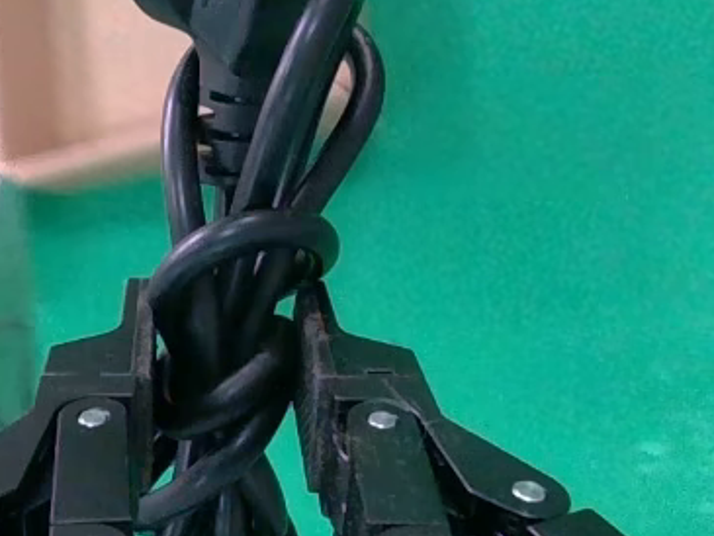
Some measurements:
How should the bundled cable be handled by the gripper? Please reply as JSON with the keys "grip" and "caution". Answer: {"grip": "Hold the wrapped middle of the bundle firmly but gently", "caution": "Avoid pinching, sharply bending or pulling hard on the cable"}
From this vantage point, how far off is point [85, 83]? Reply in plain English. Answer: The depth is 0.433 m.
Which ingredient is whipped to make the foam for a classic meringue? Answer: Egg whites
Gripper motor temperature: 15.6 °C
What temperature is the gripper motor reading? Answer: 15.6 °C
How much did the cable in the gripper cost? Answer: I can't tell the cable's price from a photo.
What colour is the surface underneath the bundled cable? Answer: The surface is green.
